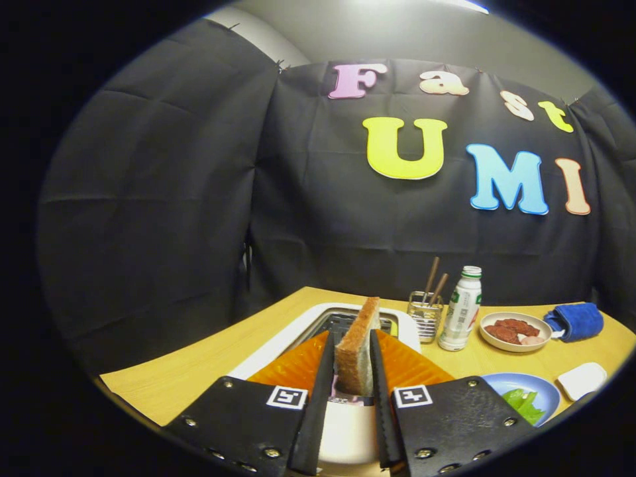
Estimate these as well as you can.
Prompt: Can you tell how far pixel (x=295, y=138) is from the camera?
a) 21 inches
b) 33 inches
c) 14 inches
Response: b

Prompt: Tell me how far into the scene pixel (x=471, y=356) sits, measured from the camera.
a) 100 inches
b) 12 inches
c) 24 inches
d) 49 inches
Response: b

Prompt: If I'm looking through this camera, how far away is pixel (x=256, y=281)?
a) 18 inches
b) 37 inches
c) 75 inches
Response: b

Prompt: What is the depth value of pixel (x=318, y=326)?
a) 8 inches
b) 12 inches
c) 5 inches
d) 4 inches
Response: a

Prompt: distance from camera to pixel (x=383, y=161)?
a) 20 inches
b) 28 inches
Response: b

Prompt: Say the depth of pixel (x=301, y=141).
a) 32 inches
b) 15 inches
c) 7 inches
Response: a

